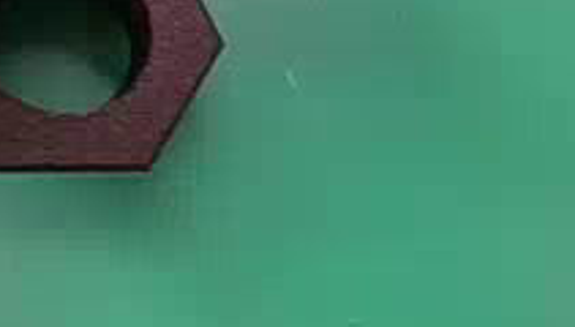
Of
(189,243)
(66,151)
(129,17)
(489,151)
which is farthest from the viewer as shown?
(489,151)

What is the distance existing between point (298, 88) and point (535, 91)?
14.4 cm

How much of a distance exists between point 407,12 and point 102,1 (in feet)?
0.460

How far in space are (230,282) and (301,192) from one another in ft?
0.167

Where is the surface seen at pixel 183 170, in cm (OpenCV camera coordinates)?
(-4.3, 0.3, 25.1)

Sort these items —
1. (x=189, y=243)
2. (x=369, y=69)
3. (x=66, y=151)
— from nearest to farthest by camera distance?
(x=66, y=151)
(x=189, y=243)
(x=369, y=69)

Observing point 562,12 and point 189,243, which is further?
point 562,12

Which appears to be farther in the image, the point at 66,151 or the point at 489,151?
the point at 489,151

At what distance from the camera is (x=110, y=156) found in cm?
19.1

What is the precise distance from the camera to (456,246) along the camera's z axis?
305mm

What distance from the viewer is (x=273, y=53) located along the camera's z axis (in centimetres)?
26.2

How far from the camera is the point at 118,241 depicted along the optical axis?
0.243 m

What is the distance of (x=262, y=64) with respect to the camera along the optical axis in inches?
10.25

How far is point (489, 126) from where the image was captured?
1.010 ft

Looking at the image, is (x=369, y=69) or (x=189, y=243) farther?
(x=369, y=69)

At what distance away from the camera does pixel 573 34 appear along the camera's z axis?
327mm

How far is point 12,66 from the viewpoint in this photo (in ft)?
0.740

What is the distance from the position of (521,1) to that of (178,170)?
20.5 centimetres

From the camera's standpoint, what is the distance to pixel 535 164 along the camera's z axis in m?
0.322

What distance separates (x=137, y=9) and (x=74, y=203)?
8.0 centimetres

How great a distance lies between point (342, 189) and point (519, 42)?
133 mm

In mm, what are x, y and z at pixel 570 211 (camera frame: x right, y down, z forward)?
(168, 28, 334)

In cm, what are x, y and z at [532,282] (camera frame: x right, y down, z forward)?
(14.1, 6.8, 32.6)
